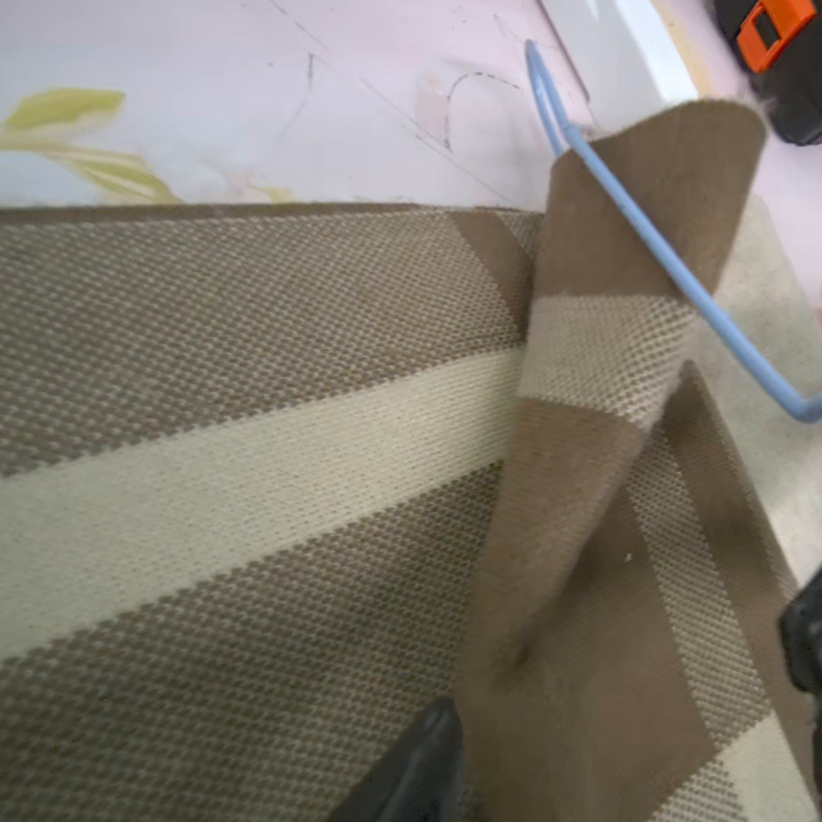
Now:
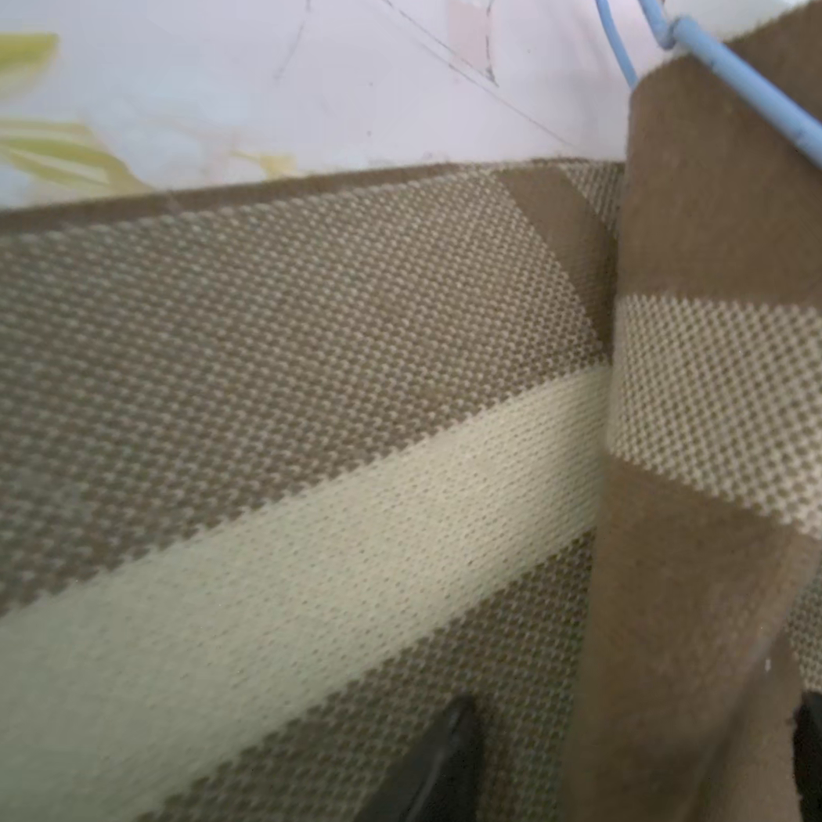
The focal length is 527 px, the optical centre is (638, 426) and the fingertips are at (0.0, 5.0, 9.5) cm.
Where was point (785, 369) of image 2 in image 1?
[626, 330]
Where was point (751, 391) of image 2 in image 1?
[607, 345]
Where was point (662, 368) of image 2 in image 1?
[557, 339]
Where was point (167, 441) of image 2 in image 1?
[209, 360]
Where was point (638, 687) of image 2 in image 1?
[525, 517]
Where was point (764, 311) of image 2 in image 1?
[618, 299]
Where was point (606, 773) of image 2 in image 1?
[502, 570]
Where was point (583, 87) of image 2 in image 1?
[522, 158]
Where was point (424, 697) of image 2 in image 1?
[376, 552]
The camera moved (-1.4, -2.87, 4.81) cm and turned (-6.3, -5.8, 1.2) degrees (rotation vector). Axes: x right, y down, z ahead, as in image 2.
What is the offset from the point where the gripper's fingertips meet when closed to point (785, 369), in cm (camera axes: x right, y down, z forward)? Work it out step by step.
Match in image 1: (626, 330)
Lens distortion: small
With the camera's turn undone = (626, 330) rotated by (6.3, 5.8, -1.2) degrees = (677, 268)
Shift in x = 677 - 785 = -108 px
Pixels from centre = 677 - 638 = 39 px
Depth = (focal length * move right - pixels from centre * move ahead) / shift = (527 * (-1.4) - 39 * 4.81) / (-108) = (-737.8 - 187.59) / (-108) = -925.39 / (-108) = 8.6 cm
Right of the camera = (x - centre x) * depth / focal length = (785 - 638) * 8.6 / 527 = 2.4 cm
Down from the camera = (y - centre y) * depth / focal length = (369 - 426) * 8.6 / 527 = -0.9 cm
Offset = (right, down, depth) - fingertips = (2.4, -0.9, 8.6) - (0.0, 5.0, 9.5) = (2.4, -5.9, -0.9) cm
Would closing now pinch that exact spot? no
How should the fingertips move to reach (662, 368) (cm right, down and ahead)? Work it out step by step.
Match in image 1: (557, 339)
Lens distortion: small
With the camera's turn undone = (557, 339) rotated by (6.3, 5.8, -1.2) degrees = (607, 281)
Shift in y = 281 - 368 = -87 px
Pixels from centre = 281 - 426 = -145 px
Depth = (focal length * move down - pixels from centre * move ahead) / shift = (527 * (-2.87) - (-145) * 4.81) / (-87) = (-1512.49 - (-697.45)) / (-87) = -815.04 / (-87) = 9.4 cm
Right of the camera = (x - centre x) * depth / focal length = (662 - 638) * 9.4 / 527 = 0.4 cm
Down from the camera = (y - centre y) * depth / focal length = (368 - 426) * 9.4 / 527 = -1.0 cm
Offset = (right, down, depth) - fingertips = (0.4, -1.0, 9.4) - (0.0, 5.0, 9.5) = (0.4, -6.0, -0.1) cm
Would closing now pinch that exact spot? no
